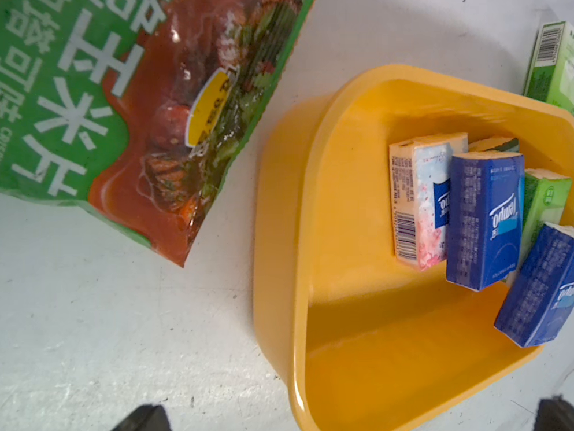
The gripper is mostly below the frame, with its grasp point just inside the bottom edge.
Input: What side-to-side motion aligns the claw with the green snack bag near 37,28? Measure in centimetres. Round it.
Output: Approximately 8cm left.
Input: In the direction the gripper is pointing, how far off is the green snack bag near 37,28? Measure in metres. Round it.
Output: About 0.04m, forward only.
